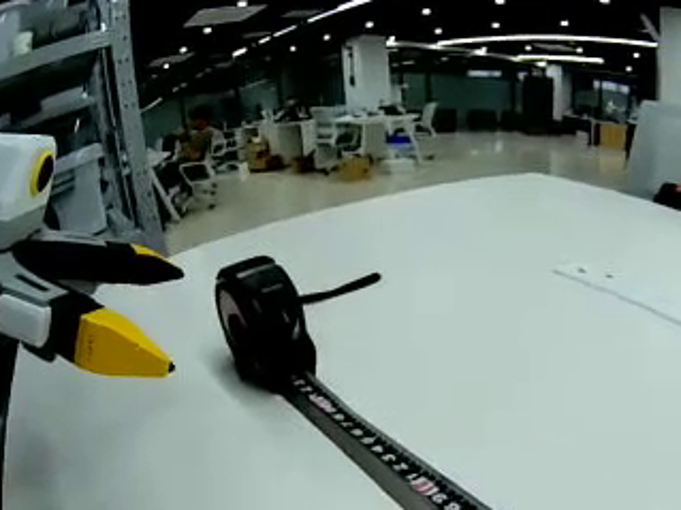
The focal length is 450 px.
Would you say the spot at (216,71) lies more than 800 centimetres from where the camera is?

no

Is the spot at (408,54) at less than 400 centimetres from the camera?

no

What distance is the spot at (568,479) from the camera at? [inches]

8.0 inches

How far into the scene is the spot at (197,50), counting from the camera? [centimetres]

577.3 centimetres

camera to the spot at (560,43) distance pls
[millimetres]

5075 millimetres

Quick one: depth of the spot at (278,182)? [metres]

5.073 metres

